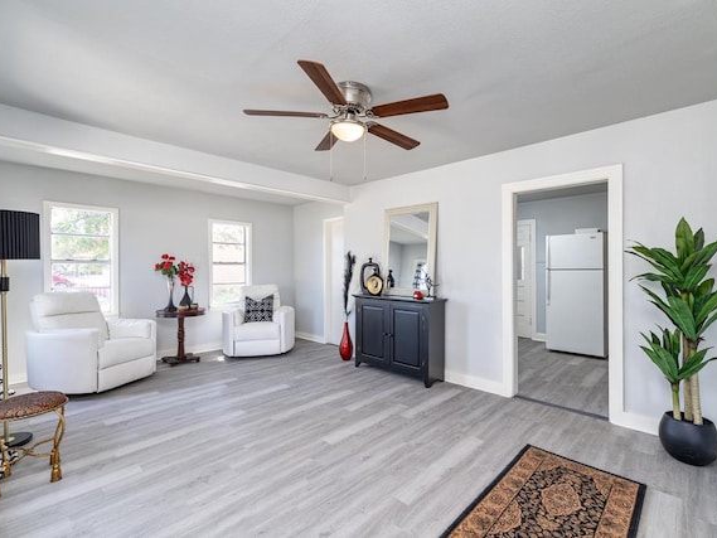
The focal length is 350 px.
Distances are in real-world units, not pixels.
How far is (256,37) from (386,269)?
10.8ft

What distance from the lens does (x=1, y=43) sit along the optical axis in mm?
1980

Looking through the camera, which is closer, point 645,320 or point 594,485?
point 594,485

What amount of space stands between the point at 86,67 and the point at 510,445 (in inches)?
150

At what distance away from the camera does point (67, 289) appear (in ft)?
15.1

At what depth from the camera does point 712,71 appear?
208 centimetres

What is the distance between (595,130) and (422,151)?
5.07 feet

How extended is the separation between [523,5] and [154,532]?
3.11 meters

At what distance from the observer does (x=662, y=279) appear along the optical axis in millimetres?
2328

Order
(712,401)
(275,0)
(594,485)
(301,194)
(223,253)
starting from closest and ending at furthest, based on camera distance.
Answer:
(275,0), (594,485), (712,401), (301,194), (223,253)

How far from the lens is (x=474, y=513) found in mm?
1877

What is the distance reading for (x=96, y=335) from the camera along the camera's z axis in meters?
3.72

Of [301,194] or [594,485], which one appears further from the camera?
[301,194]

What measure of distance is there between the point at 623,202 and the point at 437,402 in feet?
8.00

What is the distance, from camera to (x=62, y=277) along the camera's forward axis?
456cm

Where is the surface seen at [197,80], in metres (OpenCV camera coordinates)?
(-1.04, -1.23, 2.32)

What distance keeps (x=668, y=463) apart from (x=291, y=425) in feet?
9.00

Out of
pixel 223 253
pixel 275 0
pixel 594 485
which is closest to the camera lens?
pixel 275 0

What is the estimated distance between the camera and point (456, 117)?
279 cm

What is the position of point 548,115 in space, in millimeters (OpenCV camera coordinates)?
(1520, -1223, 2732)

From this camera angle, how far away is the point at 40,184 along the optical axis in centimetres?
436

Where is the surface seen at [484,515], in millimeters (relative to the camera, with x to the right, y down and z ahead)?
(682, 1330, 1859)

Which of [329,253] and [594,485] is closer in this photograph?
[594,485]
